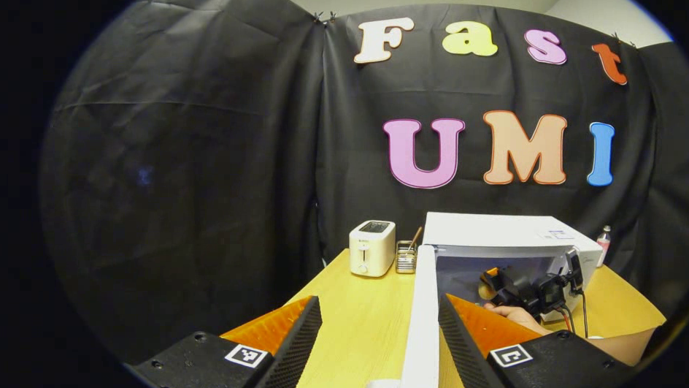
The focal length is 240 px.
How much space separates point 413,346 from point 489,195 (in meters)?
0.738

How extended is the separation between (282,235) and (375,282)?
0.412m

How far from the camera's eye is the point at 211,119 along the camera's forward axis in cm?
54.0

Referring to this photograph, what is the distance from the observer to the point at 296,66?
82.3cm

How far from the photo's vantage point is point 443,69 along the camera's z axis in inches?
28.94

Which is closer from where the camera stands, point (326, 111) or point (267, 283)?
point (267, 283)

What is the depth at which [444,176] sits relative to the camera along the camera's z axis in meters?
0.804

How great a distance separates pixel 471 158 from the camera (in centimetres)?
74.4

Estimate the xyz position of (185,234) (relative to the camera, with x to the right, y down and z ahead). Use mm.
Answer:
(-410, 113, 485)

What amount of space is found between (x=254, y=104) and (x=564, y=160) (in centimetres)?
111.7

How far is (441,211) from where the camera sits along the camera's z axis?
82.4cm

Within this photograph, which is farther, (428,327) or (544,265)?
(544,265)

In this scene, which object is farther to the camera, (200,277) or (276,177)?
(276,177)

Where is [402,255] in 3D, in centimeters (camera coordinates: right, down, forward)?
(19.1, 23.6, 74.2)

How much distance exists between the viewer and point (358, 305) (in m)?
0.559

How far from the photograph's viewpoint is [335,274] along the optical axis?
73.6cm

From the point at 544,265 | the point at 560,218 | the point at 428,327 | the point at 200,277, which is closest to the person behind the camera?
the point at 428,327

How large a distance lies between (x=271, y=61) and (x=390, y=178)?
69.4 centimetres

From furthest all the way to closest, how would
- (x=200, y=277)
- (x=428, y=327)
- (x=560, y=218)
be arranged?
(x=560, y=218) → (x=200, y=277) → (x=428, y=327)

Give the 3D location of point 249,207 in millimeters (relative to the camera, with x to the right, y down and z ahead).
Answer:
(-300, 48, 693)

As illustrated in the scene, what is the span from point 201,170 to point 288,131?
41.9 cm

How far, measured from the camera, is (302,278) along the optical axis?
96.8 centimetres

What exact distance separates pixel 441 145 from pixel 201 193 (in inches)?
31.58
